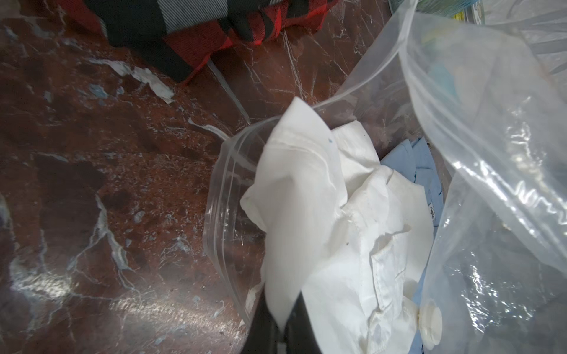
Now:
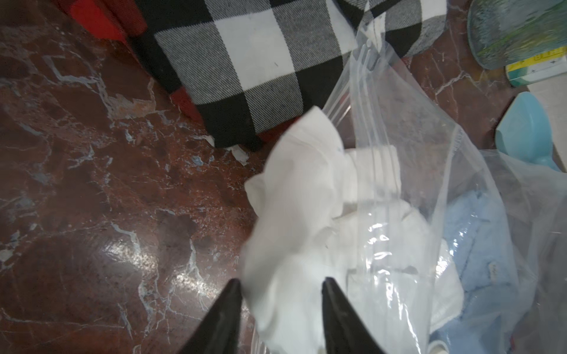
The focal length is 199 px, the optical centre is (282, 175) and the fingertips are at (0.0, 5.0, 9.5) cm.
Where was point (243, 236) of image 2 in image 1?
[176, 190]
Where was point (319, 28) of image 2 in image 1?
out of view
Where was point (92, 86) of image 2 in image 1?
out of view
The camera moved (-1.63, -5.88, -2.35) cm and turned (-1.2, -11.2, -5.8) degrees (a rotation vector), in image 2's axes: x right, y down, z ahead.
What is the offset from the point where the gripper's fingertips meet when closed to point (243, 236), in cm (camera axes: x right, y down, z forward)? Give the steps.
Same point in image 1: (176, 190)
Lens distortion: small
Without the rotation = (176, 190) rotated by (1.2, 11.2, 5.8) degrees = (221, 177)
Shift in y = 177 − 236 = -59 px
Pixels from centre = 177 − 175 = 2 px
Depth = (focal length × move down − pixels from centre × move ahead) ÷ shift = (199 × (-5.88) − 2 × (-2.35)) ÷ (-59) = (-1170.12 − (-4.7)) ÷ (-59) = -1165.42 ÷ (-59) = 19.8 cm
Right of the camera ≈ -3.9 cm
Down from the camera ≈ 5.7 cm
From the fingertips = (right, down, depth) − fingertips = (-3.9, 5.7, 19.8) − (0.0, 5.0, 9.5) = (-3.9, 0.7, 10.3) cm
Would closing now pinch that exact spot? no
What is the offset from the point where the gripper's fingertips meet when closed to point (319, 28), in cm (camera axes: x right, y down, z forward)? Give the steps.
Same point in image 1: out of view, so can't triangulate
Estimated depth ≈ 14.0 cm
Right of the camera ≈ 2.7 cm
Down from the camera ≈ -9.8 cm
From the fingertips = (right, down, depth) − fingertips = (2.7, -9.8, 14.0) − (0.0, 5.0, 9.5) = (2.7, -14.8, 4.5) cm
Would closing now pinch that exact spot? no
